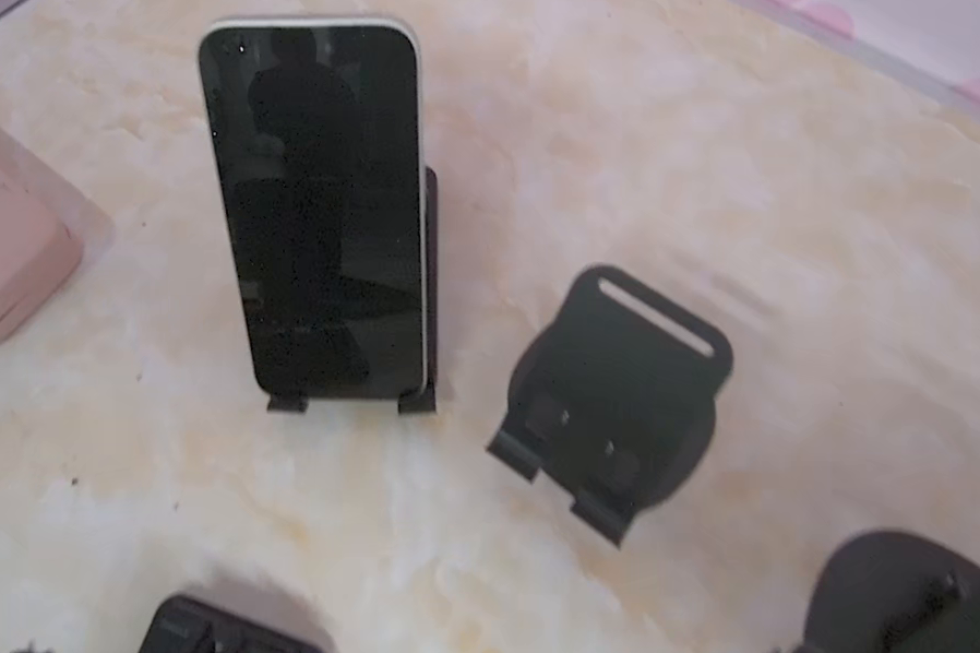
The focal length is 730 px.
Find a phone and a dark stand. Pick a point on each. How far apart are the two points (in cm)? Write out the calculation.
Phone: at (307, 86), depth ≈ 23.4 cm
Dark stand: at (612, 387), depth ≈ 25.8 cm
Gap in the image plane ≈ 14.0 cm
Depth gap = 25.8 − 23.4 = 2.4 cm
Total distance = √(gap in the image plane² + depth gap²) = √(14.0² + 2.4²) = 14.2 cm
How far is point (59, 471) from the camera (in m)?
0.318
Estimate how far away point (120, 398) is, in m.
0.332
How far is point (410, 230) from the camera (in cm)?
26.0
